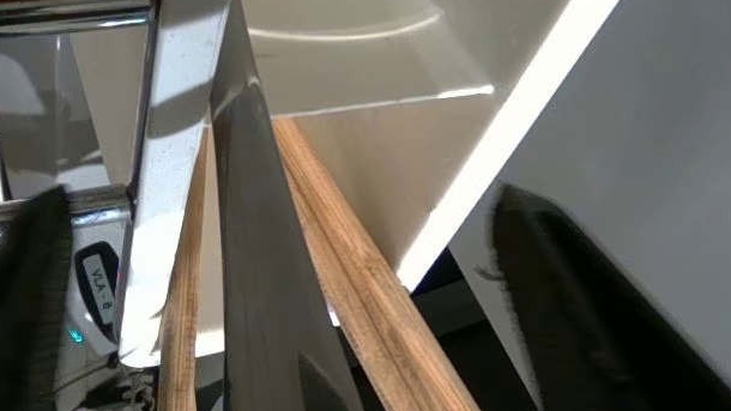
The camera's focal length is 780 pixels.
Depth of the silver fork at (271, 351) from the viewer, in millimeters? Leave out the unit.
94

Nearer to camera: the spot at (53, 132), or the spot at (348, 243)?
spot at (348, 243)

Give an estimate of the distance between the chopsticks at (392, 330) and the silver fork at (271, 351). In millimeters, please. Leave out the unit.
98

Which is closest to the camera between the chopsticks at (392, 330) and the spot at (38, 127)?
chopsticks at (392, 330)

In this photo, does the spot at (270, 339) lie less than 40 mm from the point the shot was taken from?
no

